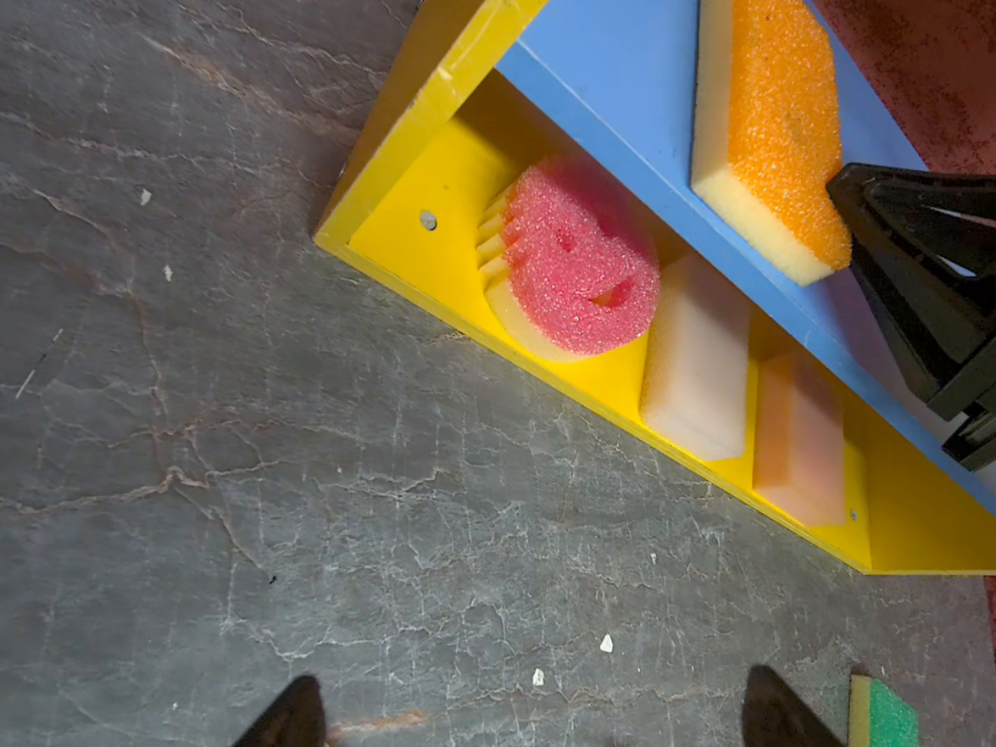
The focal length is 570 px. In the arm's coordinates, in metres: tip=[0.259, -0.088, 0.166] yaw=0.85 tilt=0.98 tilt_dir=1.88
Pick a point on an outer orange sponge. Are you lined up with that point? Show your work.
Outer orange sponge: at (769, 97)
Going straight down, the gripper lands at: (265, 640)
Error right in the image ≈ 0.099 m
Error up in the image ≈ 0.165 m
Image right, in the arm's axes = (cos(yaw), sin(yaw)) = (cos(0.85), sin(0.85)) = (0.660, 0.751)
Image up, in the arm's axes = (-sin(yaw), cos(yaw)) = (-0.751, 0.660)
Move = error right * image right + error up * image up = 0.099 * (0.660, 0.751) + 0.165 * (-0.751, 0.660) = (-0.059, 0.183) m
New position = tip + move = (0.259, -0.088) + (-0.059, 0.183) = (0.200, 0.095) m
Distance to move = sqrt((-0.059)^2 + 0.183^2) = 0.192 m
Lined up (within 0.02 m)? 0.192 >= 0.02, so no
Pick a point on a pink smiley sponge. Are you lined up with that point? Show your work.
Pink smiley sponge: at (565, 249)
Going straight down, the gripper lands at: (265, 640)
Error right in the image ≈ 0.109 m
Error up in the image ≈ 0.169 m
Image right, in the arm's axes = (cos(yaw), sin(yaw)) = (cos(0.85), sin(0.85)) = (0.660, 0.751)
Image up, in the arm's axes = (-sin(yaw), cos(yaw)) = (-0.751, 0.660)
Move = error right * image right + error up * image up = 0.109 * (0.660, 0.751) + 0.169 * (-0.751, 0.660) = (-0.055, 0.193) m
New position = tip + move = (0.259, -0.088) + (-0.055, 0.193) = (0.204, 0.105) m
Distance to move = sqrt((-0.055)^2 + 0.193^2) = 0.201 m
Lined up (within 0.02 m)? 0.201 >= 0.02, so no
